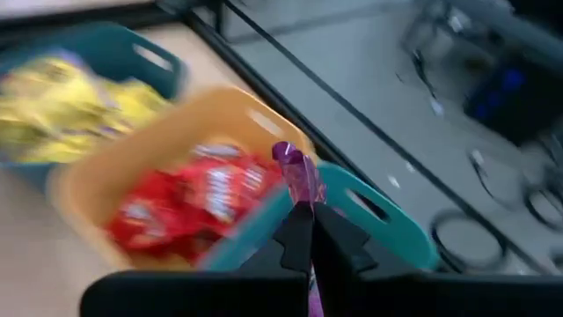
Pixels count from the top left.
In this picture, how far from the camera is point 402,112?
Looks like 1.95 meters.
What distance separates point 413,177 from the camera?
It's roughly 1.59 meters from the lens.
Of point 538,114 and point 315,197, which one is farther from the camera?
Looks like point 538,114.
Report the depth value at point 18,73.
0.30 meters or so.
